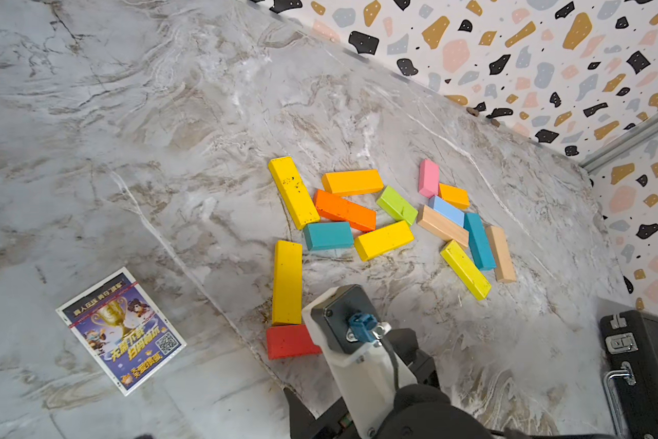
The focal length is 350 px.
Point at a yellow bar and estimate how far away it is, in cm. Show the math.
Position in the image: (288, 249)
Endpoints: (286, 324), (288, 242)
Size in pixels = √((288 - 286)² + (324 - 242)²) = 82 px
Real size ≈ 8.8 cm
Depth = focal length × real size / size in pixels = 350 × 8.8 / 82 = 37.6 cm
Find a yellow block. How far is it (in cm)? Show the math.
Position in the image: (288, 181)
Endpoints: (277, 158), (308, 223)
Size in pixels = √((308 - 277)² + (223 - 158)²) = 72 px
Real size ≈ 8.8 cm
Depth = focal length × real size / size in pixels = 350 × 8.8 / 72 = 42.8 cm
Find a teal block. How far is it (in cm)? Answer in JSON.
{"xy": [326, 236], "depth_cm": 42.6}
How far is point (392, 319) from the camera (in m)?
0.44
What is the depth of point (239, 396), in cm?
33.3
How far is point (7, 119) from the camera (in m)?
0.33
